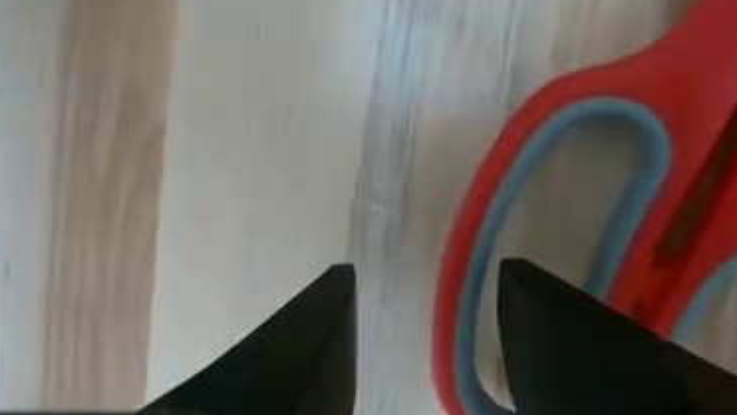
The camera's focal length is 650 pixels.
(1) What's the depth to the scissors at (710, 195)?
Solution: 4.0in
(2) The surface at (294, 346) and the surface at (8, 265): which is further from the camera?
Solution: the surface at (8, 265)
(3) The surface at (497, 92) is how far from the camera?
Solution: 4.4in
(4) Which is closest to the camera between the surface at (191, 298) and the surface at (549, 217)?
Solution: the surface at (549, 217)
(5) Report the depth value at the surface at (46, 177).
Solution: 5.7in
(6) How far off is the scissors at (710, 195) from the surface at (549, 217)?
Solution: 1.0in
